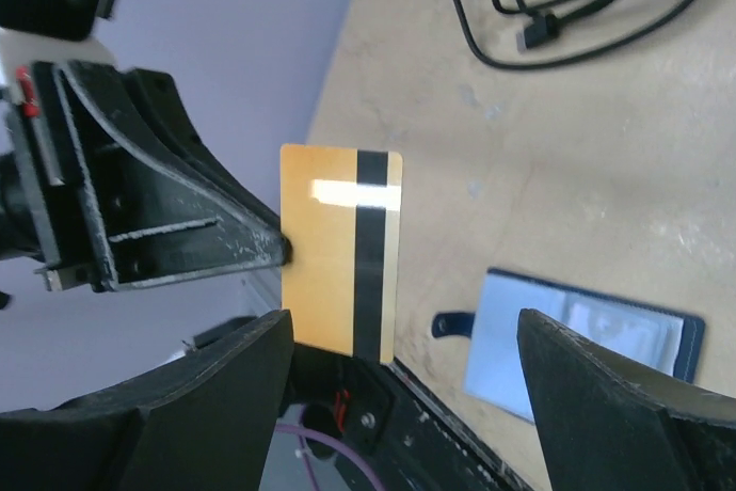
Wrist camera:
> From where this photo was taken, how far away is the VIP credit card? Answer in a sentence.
From where the picture was taken, the VIP credit card is about 18.1 cm away.
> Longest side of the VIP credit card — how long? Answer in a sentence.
The estimate for the length of the VIP credit card is 8.4 cm.
